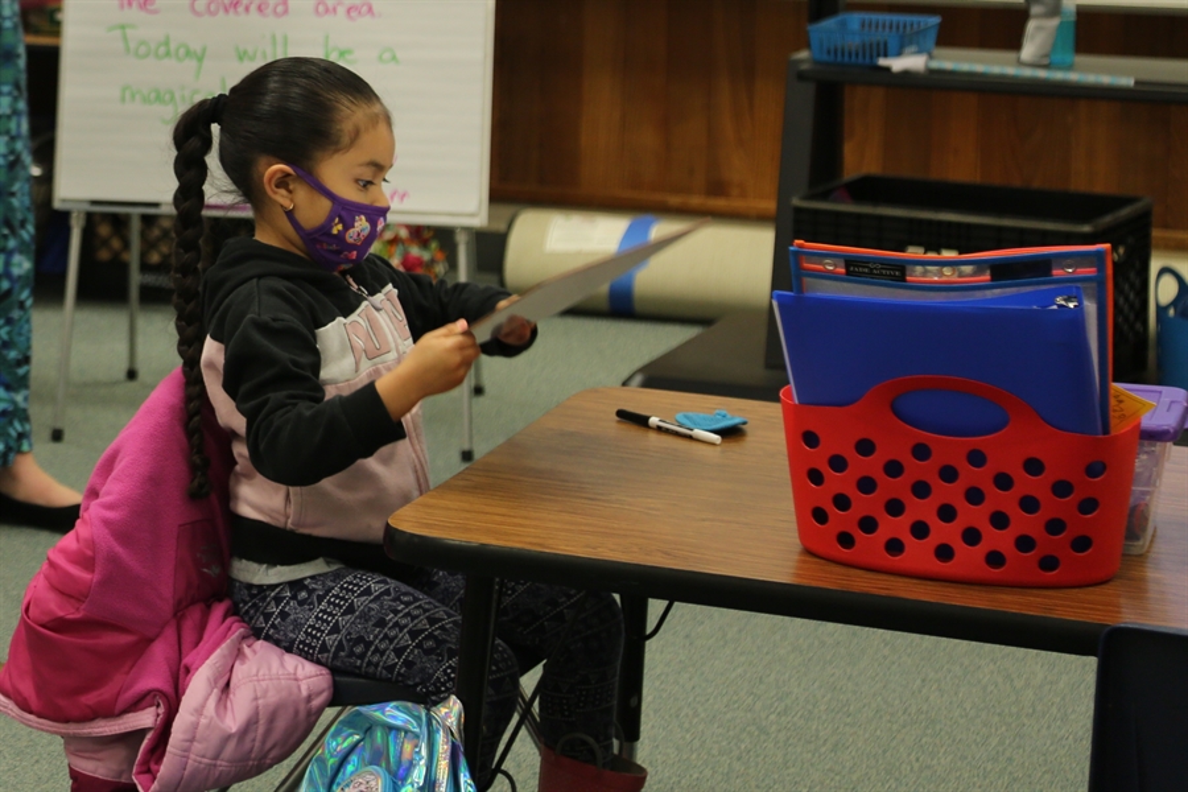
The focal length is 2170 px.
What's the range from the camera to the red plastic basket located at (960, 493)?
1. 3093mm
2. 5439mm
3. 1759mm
3
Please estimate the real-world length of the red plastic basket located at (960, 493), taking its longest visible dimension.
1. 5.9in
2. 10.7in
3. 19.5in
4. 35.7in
2
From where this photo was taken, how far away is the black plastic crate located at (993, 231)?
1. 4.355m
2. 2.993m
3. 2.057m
2
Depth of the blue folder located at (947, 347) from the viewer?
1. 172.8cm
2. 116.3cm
1
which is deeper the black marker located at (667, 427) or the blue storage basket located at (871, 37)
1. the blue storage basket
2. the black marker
1
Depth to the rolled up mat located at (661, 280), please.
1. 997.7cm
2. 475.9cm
2
